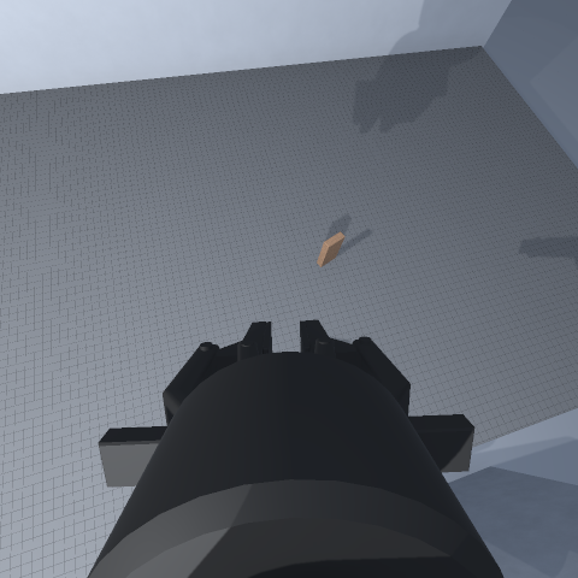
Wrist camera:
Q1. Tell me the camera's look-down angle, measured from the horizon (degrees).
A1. 67°

